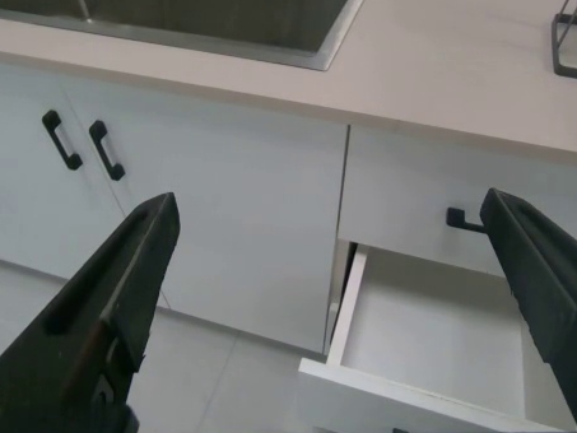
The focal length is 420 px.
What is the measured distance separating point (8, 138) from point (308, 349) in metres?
0.70

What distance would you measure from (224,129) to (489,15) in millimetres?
374

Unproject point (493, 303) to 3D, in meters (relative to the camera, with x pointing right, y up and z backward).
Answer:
(0.355, -0.152, -0.707)

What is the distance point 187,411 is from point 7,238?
55.2 cm

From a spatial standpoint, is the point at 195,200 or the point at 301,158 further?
the point at 195,200

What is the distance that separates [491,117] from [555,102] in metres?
0.08

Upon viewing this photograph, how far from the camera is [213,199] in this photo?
60.1 cm

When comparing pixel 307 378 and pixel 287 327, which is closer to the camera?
pixel 307 378

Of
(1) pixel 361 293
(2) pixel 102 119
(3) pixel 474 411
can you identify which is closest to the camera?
(3) pixel 474 411

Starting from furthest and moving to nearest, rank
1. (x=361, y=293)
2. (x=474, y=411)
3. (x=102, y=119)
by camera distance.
(x=361, y=293) > (x=102, y=119) > (x=474, y=411)

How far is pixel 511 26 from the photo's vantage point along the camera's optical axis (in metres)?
0.52

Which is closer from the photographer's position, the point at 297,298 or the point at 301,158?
the point at 301,158

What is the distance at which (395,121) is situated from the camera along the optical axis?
0.41 meters

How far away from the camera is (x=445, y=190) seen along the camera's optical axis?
1.512 feet

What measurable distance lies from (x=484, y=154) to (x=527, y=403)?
421 mm

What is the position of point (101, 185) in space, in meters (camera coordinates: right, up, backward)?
(-0.295, 0.049, -0.660)

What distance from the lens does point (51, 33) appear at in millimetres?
525

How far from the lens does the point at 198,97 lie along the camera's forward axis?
18.37 inches

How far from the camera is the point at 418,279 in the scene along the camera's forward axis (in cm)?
73.5

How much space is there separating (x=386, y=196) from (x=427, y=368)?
314 mm

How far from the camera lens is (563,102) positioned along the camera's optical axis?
42.3 cm

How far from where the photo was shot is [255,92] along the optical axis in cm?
44.1

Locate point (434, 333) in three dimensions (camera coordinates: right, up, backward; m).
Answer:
(0.240, -0.192, -0.673)
